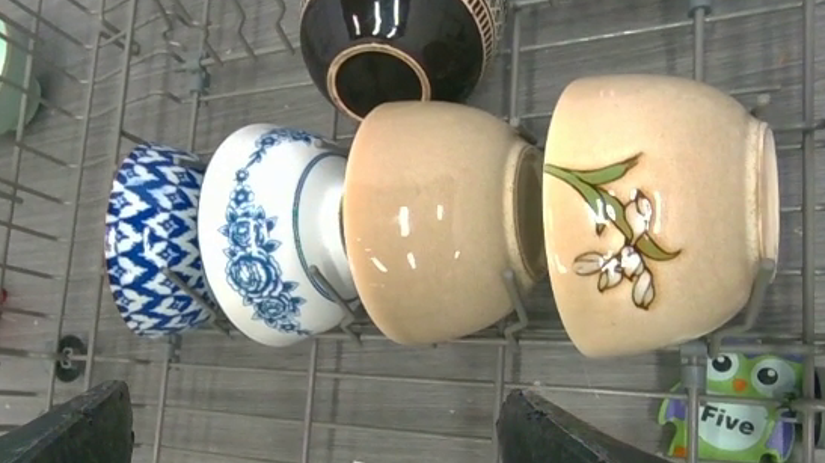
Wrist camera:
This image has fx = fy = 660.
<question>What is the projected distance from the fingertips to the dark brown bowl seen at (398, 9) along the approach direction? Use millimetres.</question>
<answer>About 225 mm along the axis.</answer>
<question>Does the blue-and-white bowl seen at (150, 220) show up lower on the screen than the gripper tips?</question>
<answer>No.</answer>
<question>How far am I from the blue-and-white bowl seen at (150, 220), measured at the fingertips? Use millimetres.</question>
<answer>218 mm from the fingertips.</answer>
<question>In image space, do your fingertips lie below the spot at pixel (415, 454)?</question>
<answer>No.</answer>
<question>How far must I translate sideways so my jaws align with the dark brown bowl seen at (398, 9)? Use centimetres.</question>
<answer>Maybe 3.8 cm to the right.</answer>
